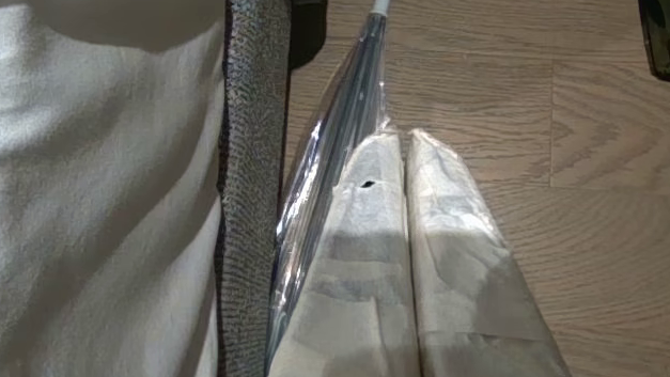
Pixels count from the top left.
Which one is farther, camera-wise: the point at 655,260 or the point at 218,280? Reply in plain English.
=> Ranking the point at 655,260 and the point at 218,280 by depth, the farther comes out as the point at 655,260.
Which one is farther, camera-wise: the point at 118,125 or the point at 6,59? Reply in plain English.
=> Ranking the point at 118,125 and the point at 6,59 by depth, the farther comes out as the point at 118,125.
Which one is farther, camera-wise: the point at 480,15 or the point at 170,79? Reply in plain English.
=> Ranking the point at 480,15 and the point at 170,79 by depth, the farther comes out as the point at 480,15.
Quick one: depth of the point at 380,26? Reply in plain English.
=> The point at 380,26 lies at roughly 27.2 in from the camera.
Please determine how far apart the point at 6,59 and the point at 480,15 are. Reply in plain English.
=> The 3D distance between the point at 6,59 and the point at 480,15 comes to 23.9 in.
